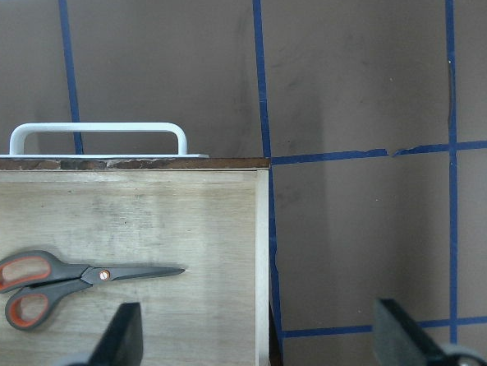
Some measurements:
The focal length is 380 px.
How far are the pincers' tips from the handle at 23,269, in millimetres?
319 mm
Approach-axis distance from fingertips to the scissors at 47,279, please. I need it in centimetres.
21.7 cm
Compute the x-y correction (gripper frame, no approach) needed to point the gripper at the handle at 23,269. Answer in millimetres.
left by 220 mm and down by 65 mm
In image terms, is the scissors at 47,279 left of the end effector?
yep
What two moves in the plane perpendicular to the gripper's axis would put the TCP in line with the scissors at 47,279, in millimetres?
left by 194 mm and down by 73 mm
